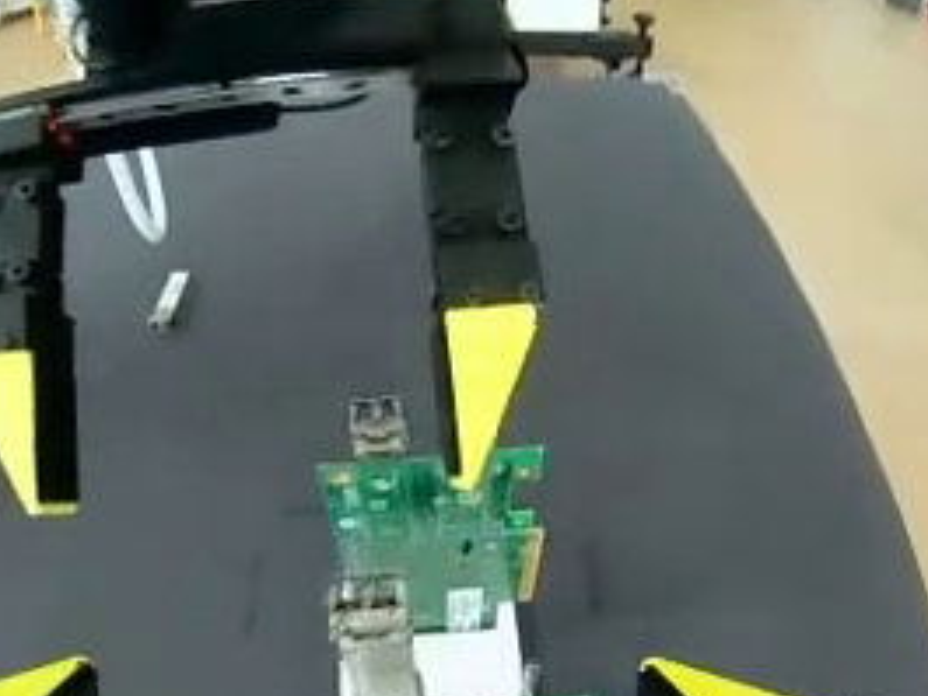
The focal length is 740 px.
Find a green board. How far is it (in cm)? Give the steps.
Position in the image: (460, 543)
Endpoints: (339, 549), (541, 535)
Apparent size = sqrt((541 - 339)**2 + (549 - 535)**2) = 202 px
True size ~ 6.7 cm
Depth = focal length * true size / apparent size = 740 * 6.7 / 202 = 24.5 cm
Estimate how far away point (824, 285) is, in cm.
152.6
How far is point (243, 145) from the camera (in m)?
0.623
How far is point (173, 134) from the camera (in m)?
0.171
